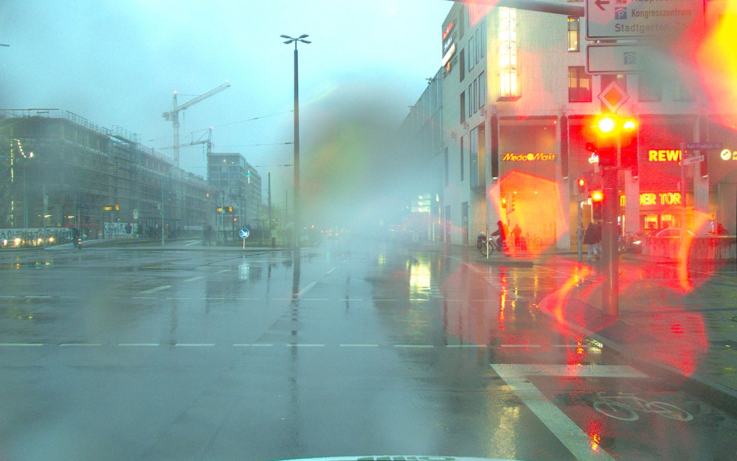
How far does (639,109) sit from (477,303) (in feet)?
68.6

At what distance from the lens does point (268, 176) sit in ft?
129

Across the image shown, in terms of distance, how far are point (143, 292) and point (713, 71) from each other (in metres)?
11.9

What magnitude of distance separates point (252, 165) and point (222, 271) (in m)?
6.60

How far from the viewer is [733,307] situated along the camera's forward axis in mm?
11059

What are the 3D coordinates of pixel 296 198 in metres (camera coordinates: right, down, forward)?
(-5.70, -1.99, 45.50)

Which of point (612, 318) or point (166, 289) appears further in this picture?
point (166, 289)

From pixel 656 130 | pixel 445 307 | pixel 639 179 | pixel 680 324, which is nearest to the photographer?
pixel 680 324

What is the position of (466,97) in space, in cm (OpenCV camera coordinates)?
(778, -1048, 5250)

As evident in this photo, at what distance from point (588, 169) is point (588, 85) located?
139 cm

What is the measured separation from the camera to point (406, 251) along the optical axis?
5698cm

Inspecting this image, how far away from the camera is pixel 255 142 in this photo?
39.1m

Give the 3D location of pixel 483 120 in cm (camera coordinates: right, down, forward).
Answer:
(822, -767, 4693)

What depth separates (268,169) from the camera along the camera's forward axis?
39.3 meters

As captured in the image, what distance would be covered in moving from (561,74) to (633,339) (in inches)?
184

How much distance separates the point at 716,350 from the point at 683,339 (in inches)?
33.0

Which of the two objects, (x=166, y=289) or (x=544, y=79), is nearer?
(x=544, y=79)

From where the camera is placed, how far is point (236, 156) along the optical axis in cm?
3894

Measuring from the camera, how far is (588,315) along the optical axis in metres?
10.7

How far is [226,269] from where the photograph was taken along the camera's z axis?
128 ft

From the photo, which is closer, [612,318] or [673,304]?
[612,318]

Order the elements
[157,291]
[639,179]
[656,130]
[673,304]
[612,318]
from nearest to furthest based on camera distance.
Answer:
[612,318], [673,304], [157,291], [639,179], [656,130]

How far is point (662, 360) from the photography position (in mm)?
7132
